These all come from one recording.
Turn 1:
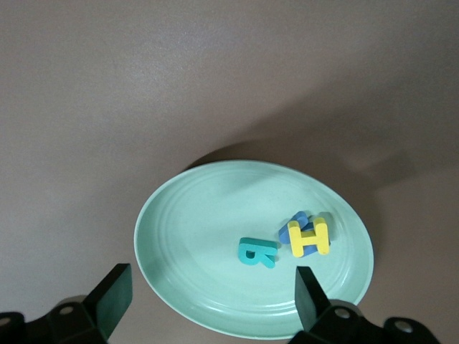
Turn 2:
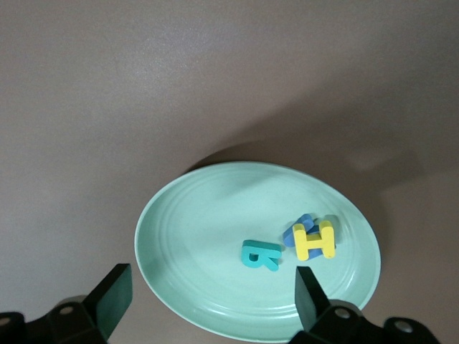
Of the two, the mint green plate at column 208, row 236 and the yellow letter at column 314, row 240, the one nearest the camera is the yellow letter.
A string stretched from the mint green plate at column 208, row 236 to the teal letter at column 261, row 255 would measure 2.0 inches.
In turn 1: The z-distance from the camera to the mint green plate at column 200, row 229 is 9.9 inches.
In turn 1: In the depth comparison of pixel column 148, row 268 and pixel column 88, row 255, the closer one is pixel column 148, row 268.
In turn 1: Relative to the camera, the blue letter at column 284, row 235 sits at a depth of 9.0 inches.
